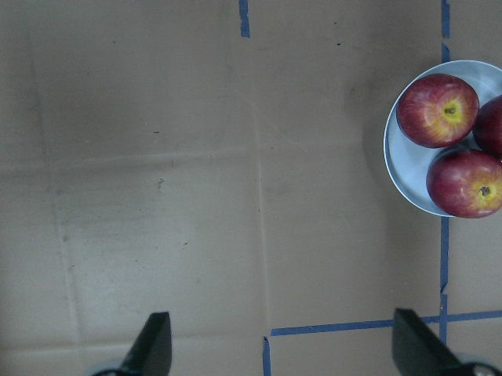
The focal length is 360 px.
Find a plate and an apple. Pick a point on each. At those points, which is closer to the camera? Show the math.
Plate: pixel (409, 160), depth ≈ 44.2 cm
Apple: pixel (438, 107), depth ≈ 37.0 cm
Compare the depths: 37.0 < 44.2
Closer to the camera: apple
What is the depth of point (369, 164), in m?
0.447
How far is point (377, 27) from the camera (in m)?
0.424
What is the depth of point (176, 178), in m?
0.443
